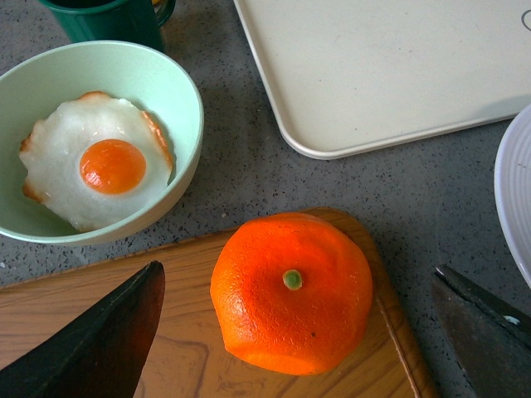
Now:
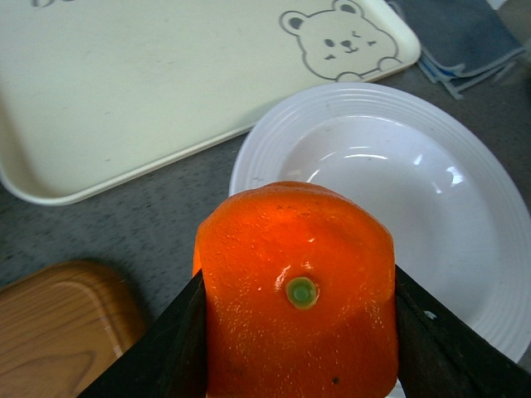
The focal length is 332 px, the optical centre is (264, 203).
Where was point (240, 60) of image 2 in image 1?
[477, 56]
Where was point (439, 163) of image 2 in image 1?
out of view
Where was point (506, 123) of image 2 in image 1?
out of view
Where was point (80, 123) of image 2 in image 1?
[331, 94]
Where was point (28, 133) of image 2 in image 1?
[290, 97]
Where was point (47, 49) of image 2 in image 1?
[304, 30]
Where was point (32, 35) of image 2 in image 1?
[293, 18]
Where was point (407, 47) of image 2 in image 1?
out of view
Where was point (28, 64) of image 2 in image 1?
[290, 41]
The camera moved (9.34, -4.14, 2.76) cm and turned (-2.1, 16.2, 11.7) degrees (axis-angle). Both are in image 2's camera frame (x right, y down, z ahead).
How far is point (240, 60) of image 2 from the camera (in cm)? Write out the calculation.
Match in image 1: (477, 56)
Lens distortion: small
Corrected for the turn = (477, 56) rotated by (2.1, -16.2, -11.7) degrees = (335, 31)
Disparity in x = 335 - 240 = 95 px
Pixels from centre = 335 - 264 = 71 px
Depth = (focal length × move right - pixels from centre × move ahead) / disparity = (332 × 9.34 - 71 × 2.76) / 95 = (3100.88 - 195.96) / 95 = 2904.92 / 95 = 30.6 cm
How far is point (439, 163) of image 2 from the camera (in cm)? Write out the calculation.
Match in image 1: out of view, so can't triangulate
Depth by eye ≈ 25.5 cm
